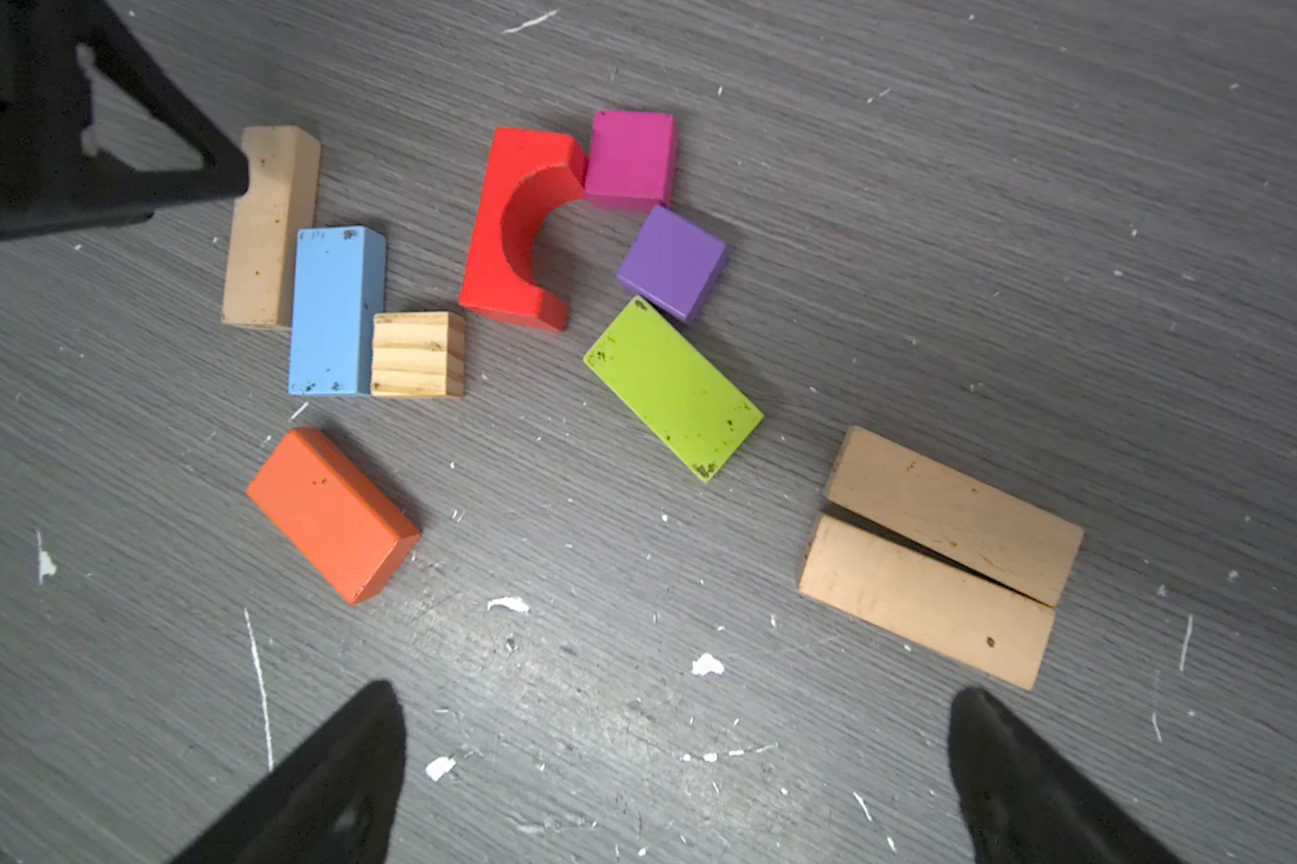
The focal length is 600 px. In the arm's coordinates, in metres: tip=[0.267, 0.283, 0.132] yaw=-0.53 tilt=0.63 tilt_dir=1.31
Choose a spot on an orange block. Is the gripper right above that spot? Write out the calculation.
Orange block: pixel (350, 531)
Where the gripper would land: (738, 572)
Error right in the picture ~ -0.138 m
Error up in the picture ~ 0.014 m
Picture right, in the arm's axes = (cos(yaw), sin(yaw)) = (cos(-0.53), sin(-0.53)) = (0.863, -0.506)
Picture up, in the arm's axes = (-sin(yaw), cos(yaw)) = (0.506, 0.863)
Move = error right * picture right + error up * picture up = -0.138 * (0.863, -0.506) + 0.014 * (0.506, 0.863) = (-0.112, 0.082) m
New position = tip + move = (0.267, 0.283) + (-0.112, 0.082) = (0.155, 0.365) m
Length of the move = sqrt((-0.112)**2 + 0.082**2) = 0.139 m
Lined up (within 0.02 m)? 0.139 >= 0.02, so no
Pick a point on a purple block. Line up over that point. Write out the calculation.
Purple block: pixel (676, 260)
Where the gripper would land: (738, 572)
Error right in the picture ~ -0.019 m
Error up in the picture ~ 0.101 m
Picture right, in the arm's axes = (cos(yaw), sin(yaw)) = (cos(-0.53), sin(-0.53)) = (0.863, -0.506)
Picture up, in the arm's axes = (-sin(yaw), cos(yaw)) = (0.506, 0.863)
Move = error right * picture right + error up * picture up = -0.019 * (0.863, -0.506) + 0.101 * (0.506, 0.863) = (0.035, 0.097) m
New position = tip + move = (0.267, 0.283) + (0.035, 0.097) = (0.302, 0.380) m
Length of the move = sqrt(0.035**2 + 0.097**2) = 0.103 m
Lined up to begin with (within 0.02 m)? 0.103 >= 0.02, so no
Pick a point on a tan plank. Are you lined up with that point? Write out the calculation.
Tan plank: pixel (996, 534)
Where the gripper would land: (738, 572)
Error right in the picture ~ 0.081 m
Error up in the picture ~ 0.015 m
Picture right, in the arm's axes = (cos(yaw), sin(yaw)) = (cos(-0.53), sin(-0.53)) = (0.863, -0.506)
Picture up, in the arm's axes = (-sin(yaw), cos(yaw)) = (0.506, 0.863)
Move = error right * picture right + error up * picture up = 0.081 * (0.863, -0.506) + 0.015 * (0.506, 0.863) = (0.077, -0.028) m
New position = tip + move = (0.267, 0.283) + (0.077, -0.028) = (0.344, 0.255) m
Length of the move = sqrt(0.077**2 + (-0.028)**2) = 0.082 m
Lined up (within 0.02 m)? 0.082 >= 0.02, so no
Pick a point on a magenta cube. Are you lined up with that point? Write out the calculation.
Magenta cube: pixel (635, 141)
Where the gripper would land: (738, 572)
Error right in the picture ~ -0.033 m
Error up in the picture ~ 0.144 m
Picture right, in the arm's axes = (cos(yaw), sin(yaw)) = (cos(-0.53), sin(-0.53)) = (0.863, -0.506)
Picture up, in the arm's axes = (-sin(yaw), cos(yaw)) = (0.506, 0.863)
Move = error right * picture right + error up * picture up = -0.033 * (0.863, -0.506) + 0.144 * (0.506, 0.863) = (0.044, 0.141) m
New position = tip + move = (0.267, 0.283) + (0.044, 0.141) = (0.311, 0.424) m
Length of the move = sqrt(0.044**2 + 0.141**2) = 0.148 m
Lined up (within 0.02 m)? 0.148 >= 0.02, so no
